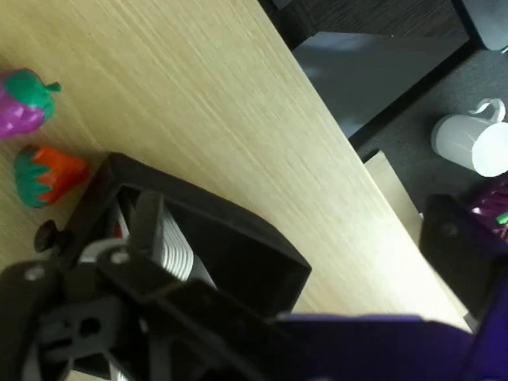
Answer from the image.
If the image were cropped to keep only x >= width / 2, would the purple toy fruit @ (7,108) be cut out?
yes
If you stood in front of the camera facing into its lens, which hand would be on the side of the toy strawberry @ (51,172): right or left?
right
